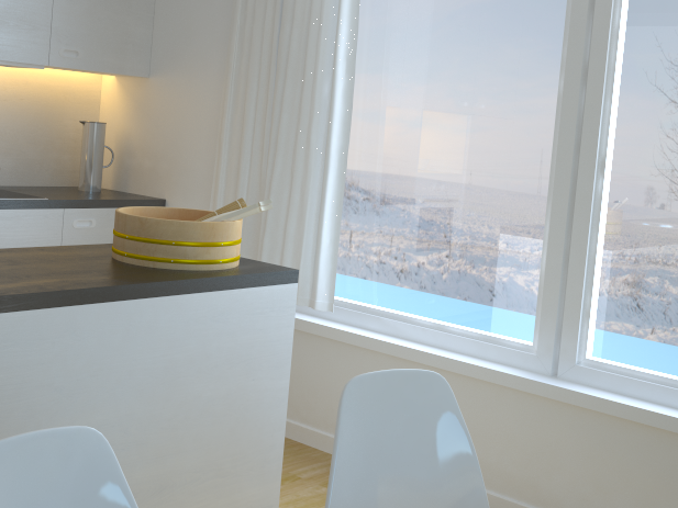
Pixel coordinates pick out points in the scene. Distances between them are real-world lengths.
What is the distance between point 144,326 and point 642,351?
1.81m

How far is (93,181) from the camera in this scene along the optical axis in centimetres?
487

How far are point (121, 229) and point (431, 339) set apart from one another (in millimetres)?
1590

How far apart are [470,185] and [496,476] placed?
1098 millimetres

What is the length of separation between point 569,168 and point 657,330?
0.64m

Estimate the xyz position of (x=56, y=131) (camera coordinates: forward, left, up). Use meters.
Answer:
(4.94, 1.46, 0.63)

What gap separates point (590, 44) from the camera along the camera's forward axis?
3494 millimetres

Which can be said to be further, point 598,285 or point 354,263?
point 354,263

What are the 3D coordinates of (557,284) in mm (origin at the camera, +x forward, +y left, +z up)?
(3574, -791, -109)

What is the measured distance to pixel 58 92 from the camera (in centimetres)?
491

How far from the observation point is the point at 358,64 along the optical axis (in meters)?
4.13

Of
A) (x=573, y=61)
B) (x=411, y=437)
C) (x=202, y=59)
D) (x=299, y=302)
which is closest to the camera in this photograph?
(x=411, y=437)

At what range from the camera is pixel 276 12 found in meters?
4.19

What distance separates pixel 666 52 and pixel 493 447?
5.11 ft

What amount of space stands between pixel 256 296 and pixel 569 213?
1.34 m

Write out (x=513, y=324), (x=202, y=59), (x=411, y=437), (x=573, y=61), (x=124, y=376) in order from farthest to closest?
1. (x=202, y=59)
2. (x=513, y=324)
3. (x=573, y=61)
4. (x=124, y=376)
5. (x=411, y=437)

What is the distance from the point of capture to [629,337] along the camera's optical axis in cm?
345

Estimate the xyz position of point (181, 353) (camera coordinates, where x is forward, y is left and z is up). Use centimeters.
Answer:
(259, 42, -26)

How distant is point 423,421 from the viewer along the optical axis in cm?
204

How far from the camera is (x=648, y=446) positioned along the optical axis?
333 cm

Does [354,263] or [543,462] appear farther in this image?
[354,263]

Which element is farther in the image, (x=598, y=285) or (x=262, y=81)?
(x=262, y=81)

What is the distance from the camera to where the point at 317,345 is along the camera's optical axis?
423cm
